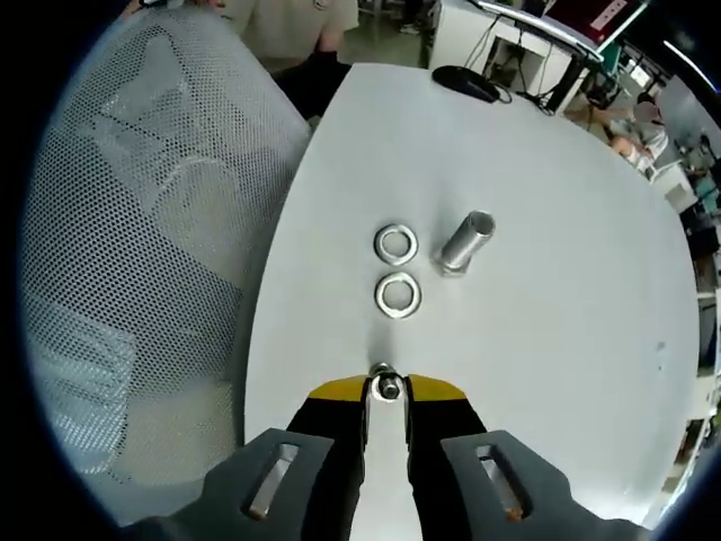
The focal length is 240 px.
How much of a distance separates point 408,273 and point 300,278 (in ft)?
0.283

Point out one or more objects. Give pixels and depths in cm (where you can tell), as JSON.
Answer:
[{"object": "small silver metal washer", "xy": [385, 387]}, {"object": "white table", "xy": [541, 227], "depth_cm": 20.8}, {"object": "silver threaded stud", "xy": [465, 241], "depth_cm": 14.1}]

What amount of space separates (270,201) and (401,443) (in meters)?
0.256

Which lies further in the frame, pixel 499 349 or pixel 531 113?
pixel 531 113

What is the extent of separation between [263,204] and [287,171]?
0.050 metres

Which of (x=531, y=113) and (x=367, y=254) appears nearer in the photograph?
(x=367, y=254)

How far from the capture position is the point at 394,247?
0.194 m

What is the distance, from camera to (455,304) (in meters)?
0.181

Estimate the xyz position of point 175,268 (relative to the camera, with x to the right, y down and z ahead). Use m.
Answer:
(-0.156, -0.001, 0.135)

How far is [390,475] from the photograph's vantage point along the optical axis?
0.449 feet

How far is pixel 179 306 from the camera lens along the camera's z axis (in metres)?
0.138

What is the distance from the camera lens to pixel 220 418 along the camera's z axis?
0.538 feet

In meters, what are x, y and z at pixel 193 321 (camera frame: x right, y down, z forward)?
(-0.153, 0.042, 0.151)

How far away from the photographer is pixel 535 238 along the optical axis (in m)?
0.203

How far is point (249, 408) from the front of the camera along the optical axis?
0.149 meters

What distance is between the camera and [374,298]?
0.590ft

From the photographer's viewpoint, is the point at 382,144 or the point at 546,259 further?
the point at 382,144

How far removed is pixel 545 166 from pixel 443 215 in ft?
0.640
